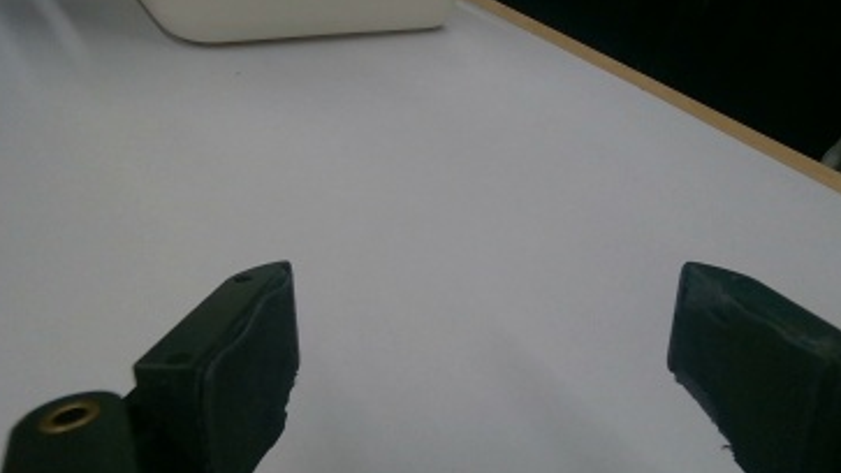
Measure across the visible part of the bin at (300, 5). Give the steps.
Actual size ≈ 23.0 cm
Opposite edges: (149, 11), (450, 11)
Size in the image = 450 − 149 = 301 px
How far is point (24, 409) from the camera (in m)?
0.14
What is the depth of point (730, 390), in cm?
7.8
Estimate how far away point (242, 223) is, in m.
0.22
